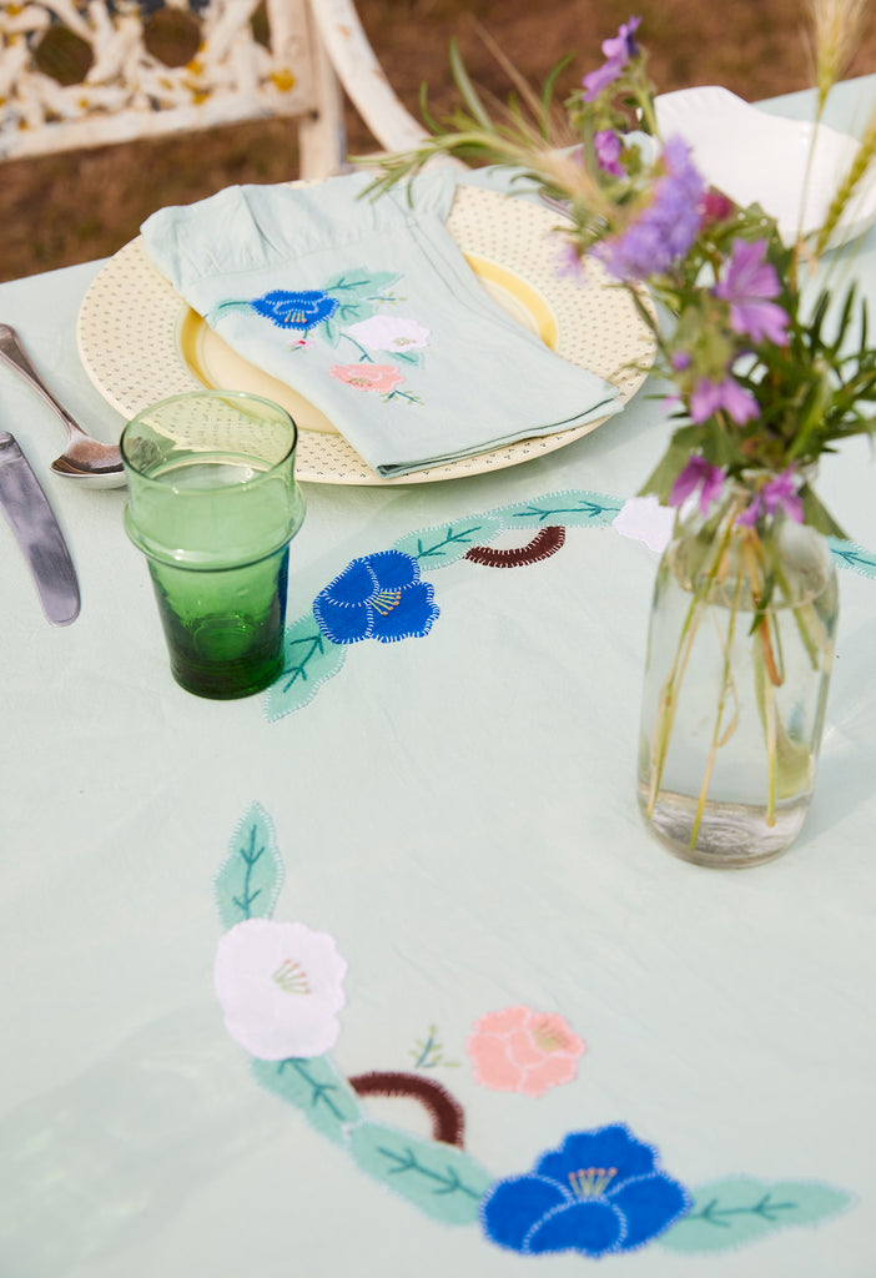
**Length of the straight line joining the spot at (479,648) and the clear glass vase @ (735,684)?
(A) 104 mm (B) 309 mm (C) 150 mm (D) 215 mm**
C

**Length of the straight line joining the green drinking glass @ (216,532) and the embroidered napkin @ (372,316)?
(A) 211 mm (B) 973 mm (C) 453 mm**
A

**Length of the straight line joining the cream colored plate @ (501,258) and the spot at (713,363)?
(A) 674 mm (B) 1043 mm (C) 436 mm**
C

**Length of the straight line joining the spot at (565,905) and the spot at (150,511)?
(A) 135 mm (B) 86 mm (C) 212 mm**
C

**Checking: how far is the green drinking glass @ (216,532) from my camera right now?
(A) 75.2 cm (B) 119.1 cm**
A

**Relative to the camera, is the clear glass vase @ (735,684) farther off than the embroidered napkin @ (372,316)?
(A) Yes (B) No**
B

